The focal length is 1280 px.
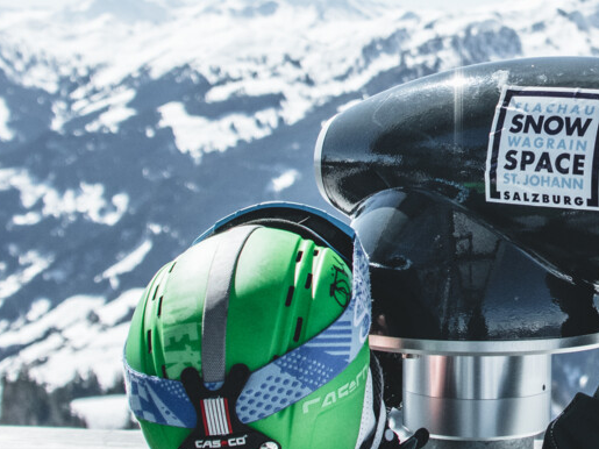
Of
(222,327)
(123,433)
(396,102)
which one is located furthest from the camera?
(123,433)

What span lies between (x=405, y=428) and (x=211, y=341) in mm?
750

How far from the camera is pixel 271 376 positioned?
7.99 ft

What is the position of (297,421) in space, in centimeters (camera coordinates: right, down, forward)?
(0, 37, 248)

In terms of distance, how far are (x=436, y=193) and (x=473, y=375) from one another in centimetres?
41

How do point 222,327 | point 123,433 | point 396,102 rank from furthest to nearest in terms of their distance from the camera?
point 123,433
point 396,102
point 222,327

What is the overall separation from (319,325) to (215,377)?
0.20m

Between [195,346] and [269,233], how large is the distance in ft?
0.81

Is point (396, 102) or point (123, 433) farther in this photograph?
point (123, 433)

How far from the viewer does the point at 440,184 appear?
2.81 metres

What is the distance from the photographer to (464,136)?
2.76 meters

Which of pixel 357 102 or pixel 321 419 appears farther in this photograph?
pixel 357 102

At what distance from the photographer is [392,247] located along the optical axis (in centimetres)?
277

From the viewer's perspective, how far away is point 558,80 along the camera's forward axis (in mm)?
2688

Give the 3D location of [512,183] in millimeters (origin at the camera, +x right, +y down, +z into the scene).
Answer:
(436, -85, 2656)

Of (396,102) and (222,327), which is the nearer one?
(222,327)

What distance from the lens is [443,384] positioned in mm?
2773

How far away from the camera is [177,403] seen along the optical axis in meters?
2.53

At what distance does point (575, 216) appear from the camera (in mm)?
2586

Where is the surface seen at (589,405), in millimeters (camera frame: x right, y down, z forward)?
(593, 380, 2624)

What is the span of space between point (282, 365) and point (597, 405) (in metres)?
0.67

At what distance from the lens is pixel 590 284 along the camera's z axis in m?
2.78

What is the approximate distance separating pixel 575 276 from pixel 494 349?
27cm
